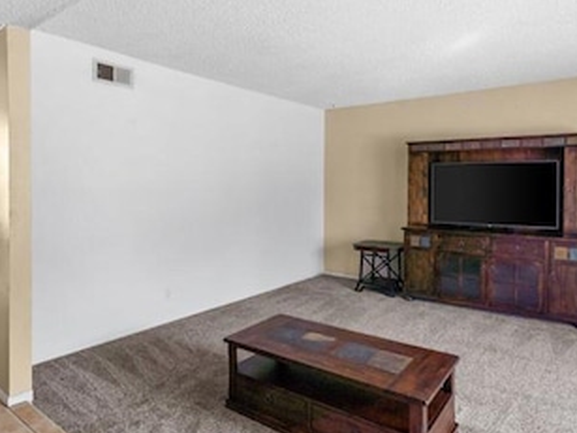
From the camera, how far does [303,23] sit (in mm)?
2707

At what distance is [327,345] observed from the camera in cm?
241

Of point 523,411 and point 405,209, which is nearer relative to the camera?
point 523,411

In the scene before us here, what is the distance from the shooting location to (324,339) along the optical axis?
8.18 ft

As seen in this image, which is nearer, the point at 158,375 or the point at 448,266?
the point at 158,375

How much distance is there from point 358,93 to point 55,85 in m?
3.18

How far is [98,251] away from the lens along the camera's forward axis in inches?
129

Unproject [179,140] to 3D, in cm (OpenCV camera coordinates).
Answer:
(-102, -72, 384)

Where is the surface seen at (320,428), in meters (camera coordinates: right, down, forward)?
(0.15, 1.01, 2.17)

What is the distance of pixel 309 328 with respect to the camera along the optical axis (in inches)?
105

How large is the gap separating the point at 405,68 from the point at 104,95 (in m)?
2.60

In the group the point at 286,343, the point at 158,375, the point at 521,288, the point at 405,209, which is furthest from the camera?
the point at 405,209

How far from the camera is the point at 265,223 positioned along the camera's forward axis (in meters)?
4.99

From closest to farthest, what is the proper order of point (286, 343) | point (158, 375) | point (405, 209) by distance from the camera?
1. point (286, 343)
2. point (158, 375)
3. point (405, 209)

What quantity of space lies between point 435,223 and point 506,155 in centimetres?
99

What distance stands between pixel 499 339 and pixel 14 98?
3949 millimetres

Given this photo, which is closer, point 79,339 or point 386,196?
point 79,339

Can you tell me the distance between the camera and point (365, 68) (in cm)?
381

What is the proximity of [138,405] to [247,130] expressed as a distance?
298 centimetres

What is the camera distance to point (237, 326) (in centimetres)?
386

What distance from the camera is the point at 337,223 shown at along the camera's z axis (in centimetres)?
588

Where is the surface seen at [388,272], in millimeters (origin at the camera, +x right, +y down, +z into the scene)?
(1187, 644, 5318)

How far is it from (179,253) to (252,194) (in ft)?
3.88
